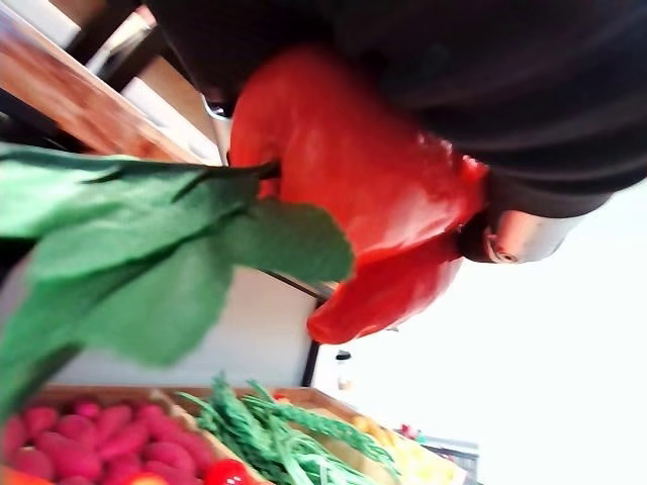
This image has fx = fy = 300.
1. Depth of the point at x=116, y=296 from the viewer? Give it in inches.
3.3
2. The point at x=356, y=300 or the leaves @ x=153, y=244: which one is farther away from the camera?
point at x=356, y=300
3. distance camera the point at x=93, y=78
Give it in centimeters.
30.1
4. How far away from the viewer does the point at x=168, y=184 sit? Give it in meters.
0.096
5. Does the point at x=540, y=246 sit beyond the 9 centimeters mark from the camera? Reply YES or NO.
YES
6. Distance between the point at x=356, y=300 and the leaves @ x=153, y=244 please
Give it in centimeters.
10.1
